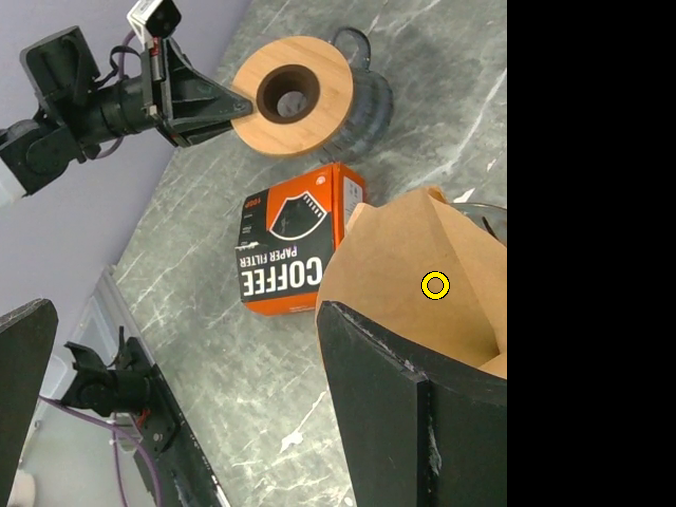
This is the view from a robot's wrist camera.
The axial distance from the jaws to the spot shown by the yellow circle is 58 millimetres.
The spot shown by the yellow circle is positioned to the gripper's right.
